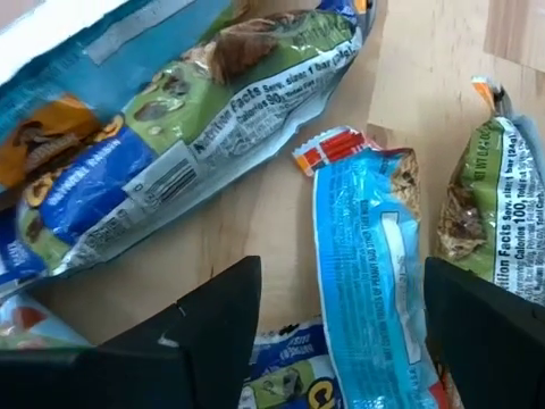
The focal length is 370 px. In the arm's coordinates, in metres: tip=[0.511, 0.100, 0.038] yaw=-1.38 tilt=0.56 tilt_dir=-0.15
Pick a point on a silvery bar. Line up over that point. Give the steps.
Silvery bar: pixel (505, 216)
Spot straight below the gripper: (343, 272)
Gap right in the image ≈ 0.053 m
Gap up in the image ≈ 0.017 m
Image right, in the arm's axes = (cos(yaw), sin(yaw)) = (cos(-1.38), sin(-1.38)) = (0.190, -0.982)
Image up, in the arm's axes = (-sin(yaw), cos(yaw)) = (0.982, 0.190)
Move = gap right · image right + gap up · image up = 0.053 · (0.190, -0.982) + 0.017 · (0.982, 0.190) = (0.027, -0.049) m
New position = tip + move = (0.511, 0.100) + (0.027, -0.049) = (0.538, 0.051) m
Length of the move = √(0.027² + (-0.049)²) = 0.056 m
Already lined up (within 0.02 m)? 0.056 ≥ 0.02, so no
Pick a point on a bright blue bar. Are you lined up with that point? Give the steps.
Bright blue bar: pixel (366, 256)
Spot straight below the gripper: (343, 272)
Gap right in the image ≈ 0.005 m
Gap up in the image ≈ 0.004 m
Image right, in the arm's axes = (cos(yaw), sin(yaw)) = (cos(-1.38), sin(-1.38)) = (0.190, -0.982)
Image up, in the arm's axes = (-sin(yaw), cos(yaw)) = (0.982, 0.190)
Move = gap right · image right + gap up · image up = 0.005 · (0.190, -0.982) + 0.004 · (0.982, 0.190) = (0.005, -0.004) m
New position = tip + move = (0.511, 0.100) + (0.005, -0.004) = (0.516, 0.096) m
Length of the move = √(0.005² + (-0.004)²) = 0.006 m
Lined up (within 0.02 m)? 0.006 < 0.02, so yes
